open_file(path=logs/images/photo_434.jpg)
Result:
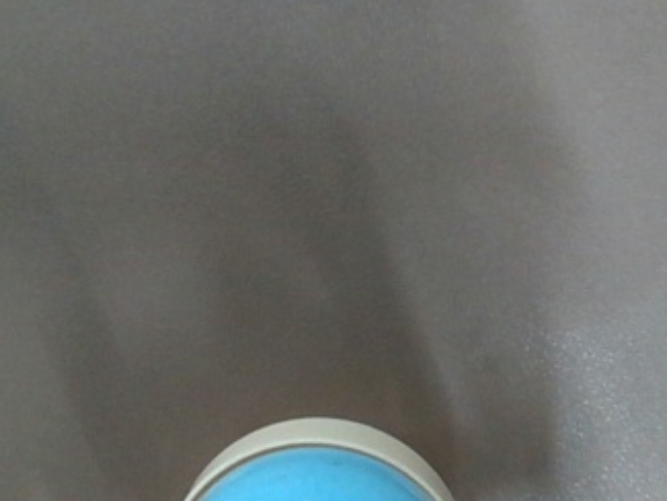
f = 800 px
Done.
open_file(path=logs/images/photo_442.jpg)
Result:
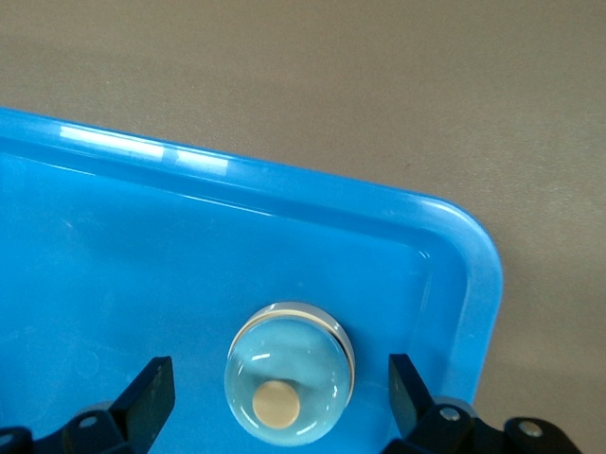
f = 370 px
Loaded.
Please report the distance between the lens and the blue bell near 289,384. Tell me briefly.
15.2 centimetres from the camera.

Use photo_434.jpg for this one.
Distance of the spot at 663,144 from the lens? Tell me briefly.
15.9 centimetres or so.

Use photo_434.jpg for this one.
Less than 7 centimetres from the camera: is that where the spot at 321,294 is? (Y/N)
N.

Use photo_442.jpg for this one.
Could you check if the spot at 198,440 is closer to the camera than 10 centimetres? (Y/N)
N.

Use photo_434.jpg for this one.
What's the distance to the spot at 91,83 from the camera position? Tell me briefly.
Approximately 16.7 centimetres.

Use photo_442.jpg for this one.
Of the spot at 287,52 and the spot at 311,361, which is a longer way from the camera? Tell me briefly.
That would be the spot at 287,52.

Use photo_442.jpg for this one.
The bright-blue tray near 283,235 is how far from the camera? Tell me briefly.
18.8 centimetres, roughly.

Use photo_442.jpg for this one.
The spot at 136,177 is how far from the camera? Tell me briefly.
It's roughly 19.2 centimetres from the lens.

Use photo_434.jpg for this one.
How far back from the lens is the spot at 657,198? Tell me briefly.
I'd say 15.9 centimetres.

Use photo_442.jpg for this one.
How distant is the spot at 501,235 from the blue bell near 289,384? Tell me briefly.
~12.1 centimetres

